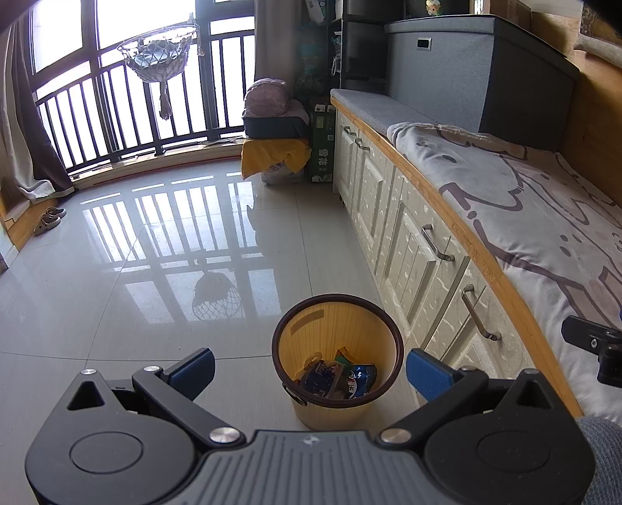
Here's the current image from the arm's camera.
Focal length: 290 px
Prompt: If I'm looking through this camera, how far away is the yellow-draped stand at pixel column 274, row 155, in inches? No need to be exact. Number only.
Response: 52

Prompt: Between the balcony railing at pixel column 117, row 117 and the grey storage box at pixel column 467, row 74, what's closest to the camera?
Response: grey storage box

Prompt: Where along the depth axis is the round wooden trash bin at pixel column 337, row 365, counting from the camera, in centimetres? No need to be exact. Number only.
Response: 65

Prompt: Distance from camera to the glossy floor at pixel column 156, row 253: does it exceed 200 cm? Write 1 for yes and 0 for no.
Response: 0

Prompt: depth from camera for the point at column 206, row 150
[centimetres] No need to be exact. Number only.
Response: 180

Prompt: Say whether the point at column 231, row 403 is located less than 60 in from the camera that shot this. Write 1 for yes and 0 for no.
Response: 1

